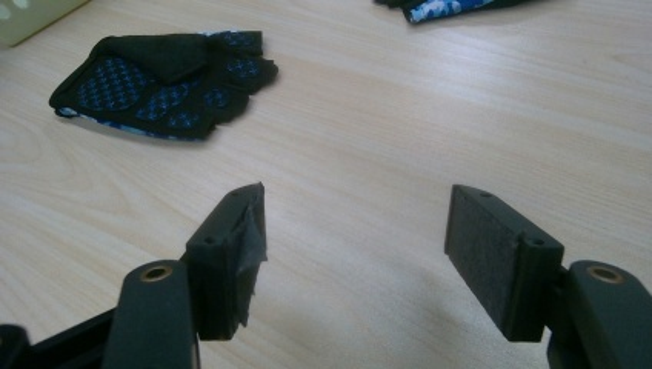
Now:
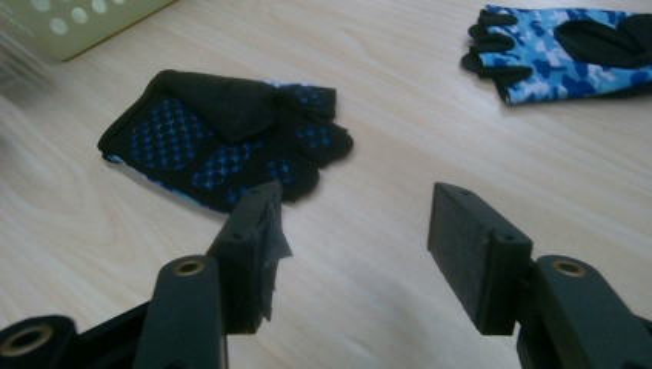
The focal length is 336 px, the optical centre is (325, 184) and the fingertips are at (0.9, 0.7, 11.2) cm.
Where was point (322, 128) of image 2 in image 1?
[250, 61]
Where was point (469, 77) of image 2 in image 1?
[380, 9]
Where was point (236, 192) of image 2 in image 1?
[175, 118]
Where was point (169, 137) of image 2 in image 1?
[114, 87]
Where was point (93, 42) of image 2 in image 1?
[38, 27]
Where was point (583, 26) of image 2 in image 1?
out of view
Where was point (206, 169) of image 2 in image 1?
[149, 106]
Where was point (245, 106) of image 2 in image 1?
[179, 53]
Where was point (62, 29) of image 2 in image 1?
[5, 15]
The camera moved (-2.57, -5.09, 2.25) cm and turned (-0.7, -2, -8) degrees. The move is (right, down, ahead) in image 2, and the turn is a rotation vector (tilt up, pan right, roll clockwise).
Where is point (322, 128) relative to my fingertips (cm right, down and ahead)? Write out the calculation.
Same point in image 1: (250, 61)
Lens distortion: small
With the camera's turn undone = (250, 61) rotated by (0.7, 2, 8) degrees = (280, 49)
Parallax in y = 49 - 128 = -79 px
Pixels from centre = 49 - 184 = -135 px
Depth = (focal length · move down - pixels from centre · move ahead) / parallax = (336 · (-5.09) - (-135) · 2.25) / (-79) = (-1710.24 - (-303.75)) / (-79) = -1406.49 / (-79) = 17.8 cm
Right of the camera = (x - centre x) · depth / focal length = (322 - 325) · 17.8 / 336 = -0.2 cm
Down from the camera = (y - centre y) · depth / focal length = (128 - 184) · 17.8 / 336 = -3.0 cm
From the fingertips = (right, down, depth) - fingertips = (-0.2, -3.0, 17.8) - (0.9, 0.7, 11.2) = (-1.1, -3.7, 6.6) cm
Between the fingers? no
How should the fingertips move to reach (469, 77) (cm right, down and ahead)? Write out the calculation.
Same point in image 1: (380, 9)
Lens distortion: small
With the camera's turn undone = (380, 9) rotated by (0.7, 2, 8) degrees = (417, 13)
Parallax in y = 13 - 77 = -64 px
Pixels from centre = 13 - 184 = -171 px
Depth = (focal length · move down - pixels from centre · move ahead) / parallax = (336 · (-5.09) - (-171) · 2.25) / (-64) = (-1710.24 - (-384.75)) / (-64) = -1325.49 / (-64) = 20.7 cm
Right of the camera = (x - centre x) · depth / focal length = (469 - 325) · 20.7 / 336 = 8.9 cm
Down from the camera = (y - centre y) · depth / focal length = (77 - 184) · 20.7 / 336 = -6.6 cm
From the fingertips = (right, down, depth) - fingertips = (8.9, -6.6, 20.7) - (0.9, 0.7, 11.2) = (8.0, -7.3, 9.5) cm
Between the fingers? no
